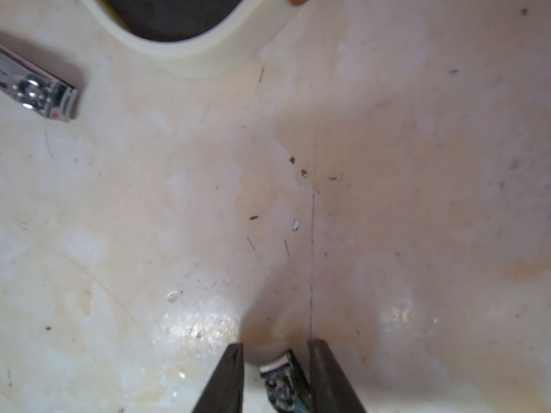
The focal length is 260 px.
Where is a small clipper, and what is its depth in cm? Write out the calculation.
Location: (282, 385)
Edges: (267, 397), (306, 380)
Apparent span = √((306 − 267)² + (397 − 380)²) = 43 px
Actual span ≈ 1.6 cm
Distance = focal length × actual span ÷ apparent span = 260 × 1.6 ÷ 43 = 9.7 cm
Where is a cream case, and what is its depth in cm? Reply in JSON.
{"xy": [180, 54], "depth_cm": 7.0}
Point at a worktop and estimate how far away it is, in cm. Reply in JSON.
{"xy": [464, 189], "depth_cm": 8.5}
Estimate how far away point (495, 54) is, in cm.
7.9
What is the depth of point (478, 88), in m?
0.080
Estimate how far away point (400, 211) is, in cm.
8.8
